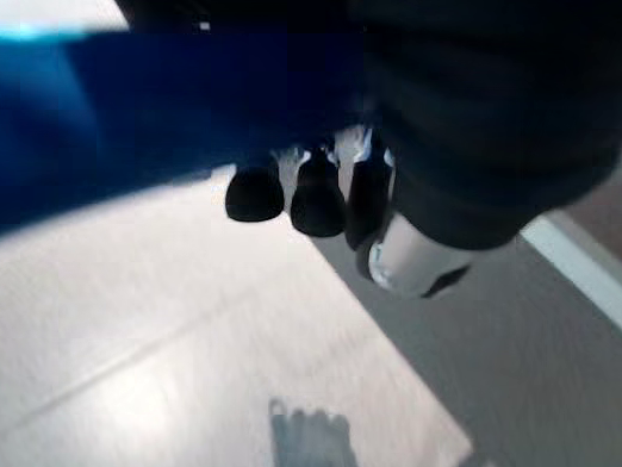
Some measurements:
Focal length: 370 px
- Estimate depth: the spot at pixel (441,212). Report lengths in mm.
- roughly 61 mm
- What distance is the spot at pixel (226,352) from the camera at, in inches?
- roughly 14.0 in
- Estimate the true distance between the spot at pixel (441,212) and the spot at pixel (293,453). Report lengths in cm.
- roughly 33.5 cm
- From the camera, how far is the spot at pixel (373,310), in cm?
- roughly 43.3 cm
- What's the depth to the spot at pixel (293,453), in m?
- roughly 0.325 m
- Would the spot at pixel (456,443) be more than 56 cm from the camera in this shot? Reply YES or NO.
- NO
